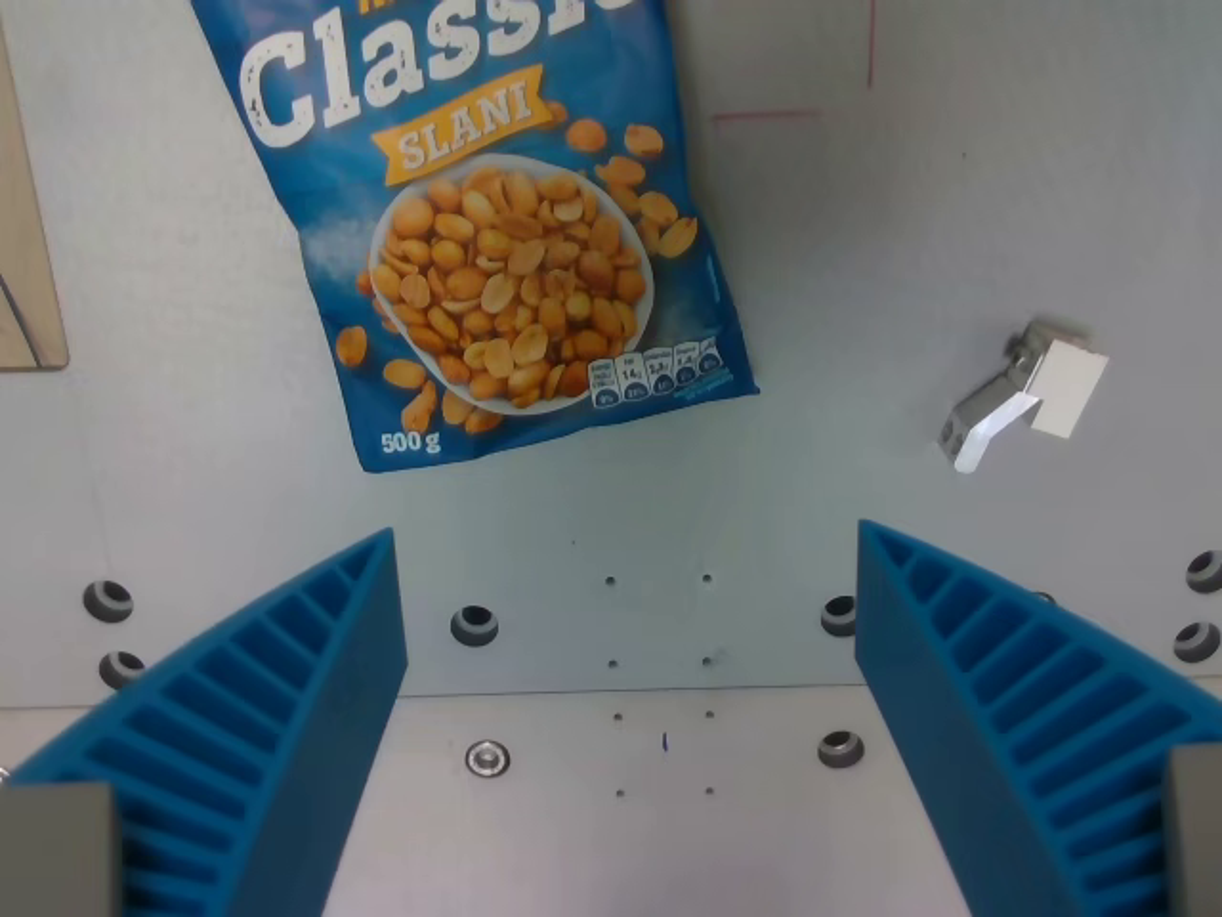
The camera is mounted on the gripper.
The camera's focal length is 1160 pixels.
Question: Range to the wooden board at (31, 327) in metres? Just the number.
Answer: 0.399

